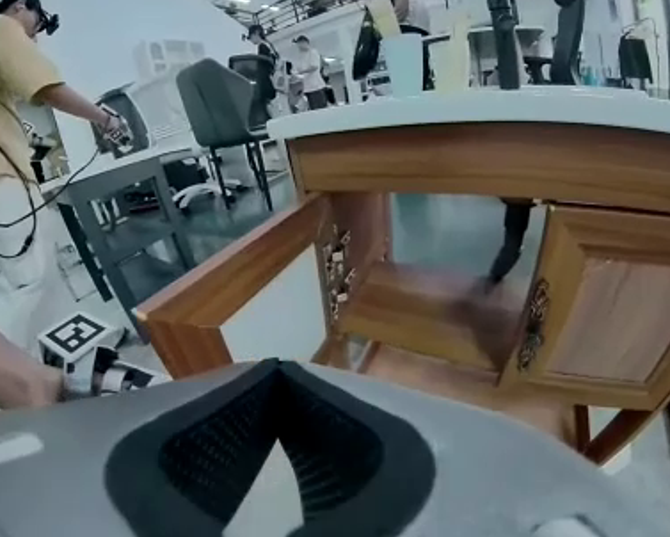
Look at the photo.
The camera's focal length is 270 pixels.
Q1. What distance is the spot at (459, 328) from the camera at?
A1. ~0.45 m

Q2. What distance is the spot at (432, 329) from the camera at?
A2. ~0.46 m

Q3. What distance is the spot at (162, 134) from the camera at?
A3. ~1.28 m

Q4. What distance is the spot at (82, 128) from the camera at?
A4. ~1.41 m

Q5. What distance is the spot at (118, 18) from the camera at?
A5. ~1.54 m

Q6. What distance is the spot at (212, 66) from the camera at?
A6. ~0.88 m

